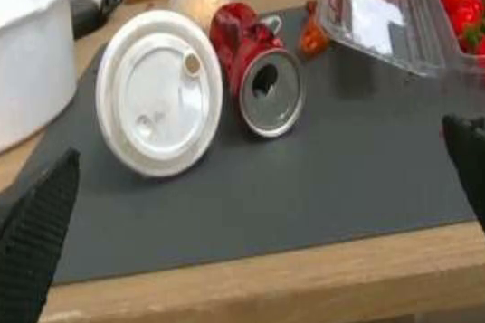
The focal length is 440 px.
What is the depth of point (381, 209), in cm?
25.6
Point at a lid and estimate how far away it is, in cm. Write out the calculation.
Location: (159, 93)
Endpoints: (96, 93), (223, 93)
Size in pixels = 223 - 96 = 127 px
Real size ≈ 8.8 cm
Depth = focal length * real size / size in pixels = 440 * 8.8 / 127 = 30.5 cm
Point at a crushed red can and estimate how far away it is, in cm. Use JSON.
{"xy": [265, 80], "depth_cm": 33.7}
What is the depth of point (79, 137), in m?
0.40
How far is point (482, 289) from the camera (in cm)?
21.4
